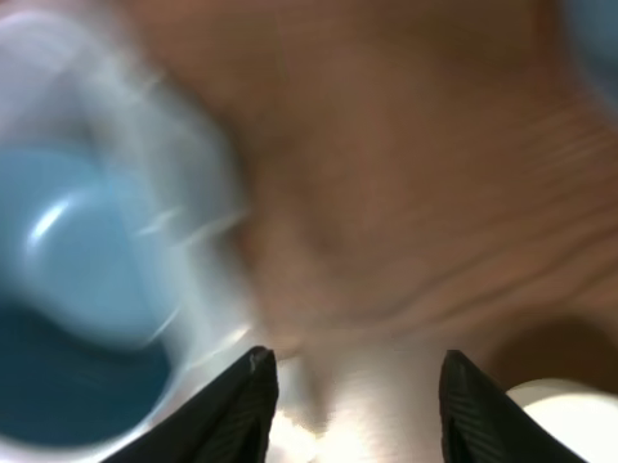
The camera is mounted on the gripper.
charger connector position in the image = not in this picture
